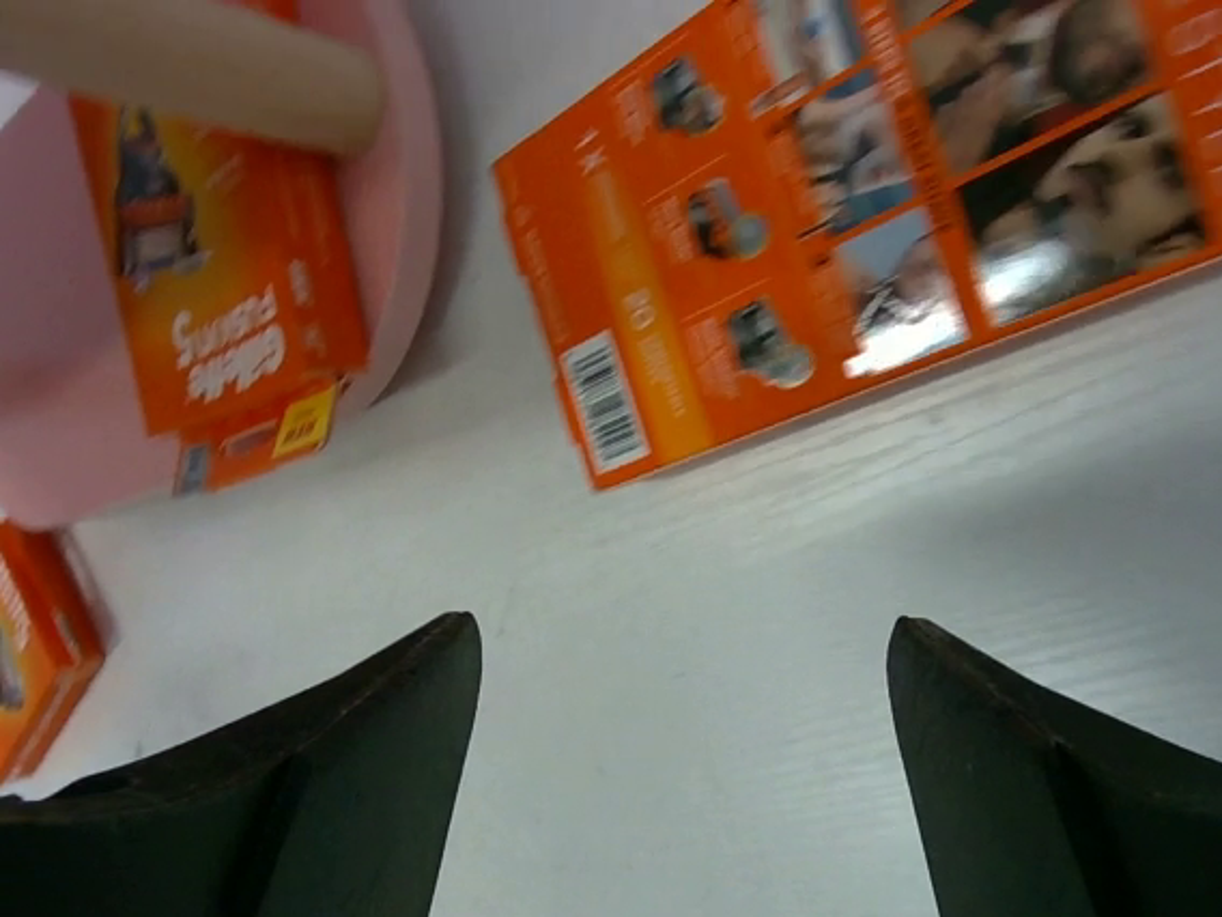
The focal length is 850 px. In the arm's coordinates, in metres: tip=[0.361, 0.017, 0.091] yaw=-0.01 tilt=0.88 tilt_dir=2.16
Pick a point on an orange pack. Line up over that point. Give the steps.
Orange pack: pixel (820, 199)
Going straight down, the gripper lands at: (860, 536)
Error right in the image ≈ -0.002 m
Error up in the image ≈ 0.080 m
Image right, in the arm's axes = (cos(yaw), sin(yaw)) = (cos(-0.01), sin(-0.01)) = (1.000, -0.010)
Image up, in the arm's axes = (-sin(yaw), cos(yaw)) = (0.010, 1.000)
Move = error right × image right + error up × image up = -0.002 × (1.000, -0.010) + 0.080 × (0.010, 1.000) = (-0.001, 0.080) m
New position = tip + move = (0.361, 0.017) + (-0.001, 0.080) = (0.360, 0.097) m
Distance to move = √((-0.001)² + 0.080²) = 0.080 m
Lined up before moving (within 0.02 m)? 0.080 ≥ 0.02, so no
